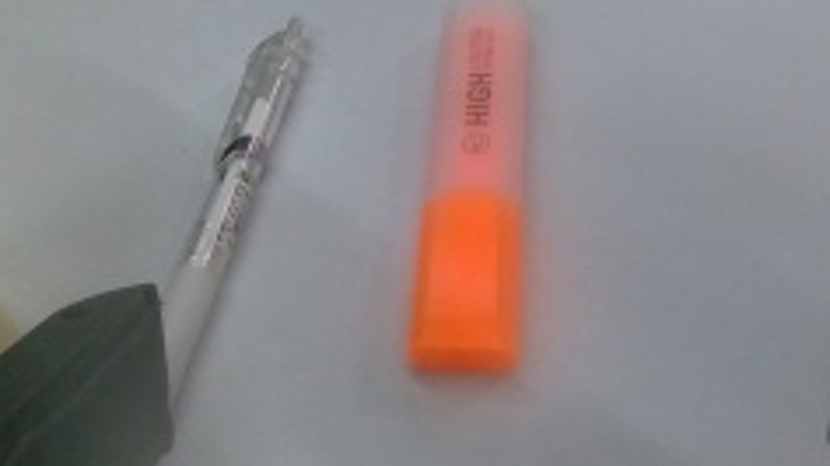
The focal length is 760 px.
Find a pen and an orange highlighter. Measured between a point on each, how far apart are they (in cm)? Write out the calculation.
Pen: pixel (278, 61), depth ≈ 22.3 cm
Orange highlighter: pixel (467, 275), depth ≈ 16.8 cm
Difference in the image plane ≈ 8.2 cm
Depth difference = 22.3 - 16.8 = 5.5 cm
Straight-line distance = sqrt(difference in the image plane^2 + depth difference^2) = sqrt(8.2^2 + 5.5^2) = 9.9 cm
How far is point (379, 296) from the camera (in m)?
0.184
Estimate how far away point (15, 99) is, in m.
0.240
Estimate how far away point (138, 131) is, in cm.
22.6
